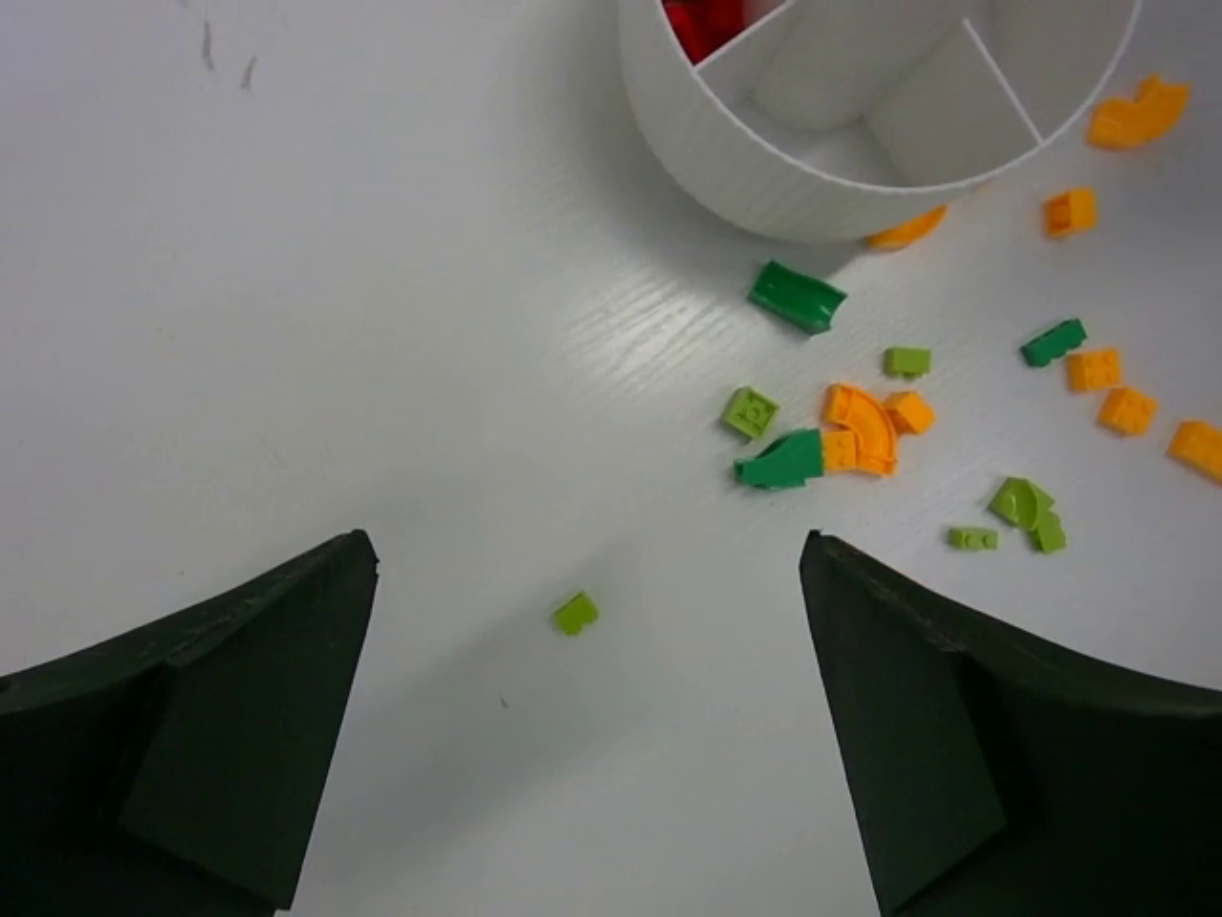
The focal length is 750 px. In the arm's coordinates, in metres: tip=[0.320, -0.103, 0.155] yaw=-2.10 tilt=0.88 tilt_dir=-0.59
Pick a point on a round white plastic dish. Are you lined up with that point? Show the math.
Round white plastic dish: pixel (846, 115)
Going straight down, the gripper lands at: (575, 509)
Gap right in the picture ≈ 0.097 m
Gap up in the picture ≈ 0.140 m
Picture right, in the arm's axes = (cos(yaw), sin(yaw)) = (cos(-2.10), sin(-2.10)) = (-0.505, -0.863)
Picture up, in the arm's axes = (-sin(yaw), cos(yaw)) = (0.863, -0.505)
Move = gap right * picture right + gap up * picture up = 0.097 * (-0.505, -0.863) + 0.140 * (0.863, -0.505) = (0.072, -0.154) m
Goal = tip + move = (0.320, -0.103) + (0.072, -0.154) = (0.392, -0.257) m
Distance to move = sqrt(0.072^2 + (-0.154)^2) = 0.170 m
Lined up (within 0.02 m)? 0.170 >= 0.02, so no
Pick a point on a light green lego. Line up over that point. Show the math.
Light green lego: pixel (753, 411)
Going straight down, the gripper lands at: (575, 509)
Gap right in the picture ≈ 0.070 m
Gap up in the picture ≈ 0.037 m
Picture right, in the arm's axes = (cos(yaw), sin(yaw)) = (cos(-2.10), sin(-2.10)) = (-0.505, -0.863)
Picture up, in the arm's axes = (-sin(yaw), cos(yaw)) = (0.863, -0.505)
Move = gap right * picture right + gap up * picture up = 0.070 * (-0.505, -0.863) + 0.037 * (0.863, -0.505) = (-0.003, -0.079) m
Goal = tip + move = (0.320, -0.103) + (-0.003, -0.079) = (0.317, -0.182) m
Distance to move = sqrt((-0.003)^2 + (-0.079)^2) = 0.079 m
Lined up to begin with (within 0.02 m)? 0.079 >= 0.02, so no
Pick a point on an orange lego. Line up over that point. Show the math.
Orange lego: pixel (1131, 409)
Going straight down, the gripper lands at: (575, 509)
Gap right in the picture ≈ 0.233 m
Gap up in the picture ≈ 0.038 m
Picture right, in the arm's axes = (cos(yaw), sin(yaw)) = (cos(-2.10), sin(-2.10)) = (-0.505, -0.863)
Picture up, in the arm's axes = (-sin(yaw), cos(yaw)) = (0.863, -0.505)
Move = gap right * picture right + gap up * picture up = 0.233 * (-0.505, -0.863) + 0.038 * (0.863, -0.505) = (-0.085, -0.220) m
Goal = tip + move = (0.320, -0.103) + (-0.085, -0.220) = (0.235, -0.323) m
Distance to move = sqrt((-0.085)^2 + (-0.220)^2) = 0.236 m
Lined up to begin with (within 0.02 m)? 0.236 >= 0.02, so no
